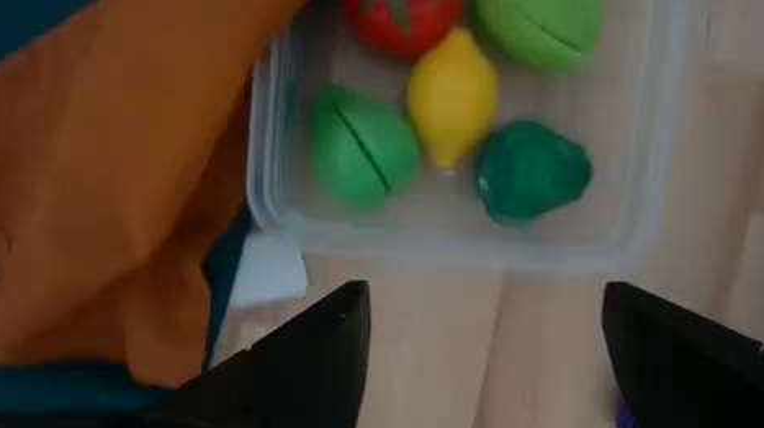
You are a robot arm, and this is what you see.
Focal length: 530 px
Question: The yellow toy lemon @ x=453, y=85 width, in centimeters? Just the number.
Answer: 4.6

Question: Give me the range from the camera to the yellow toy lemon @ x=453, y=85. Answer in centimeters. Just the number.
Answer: 23.4

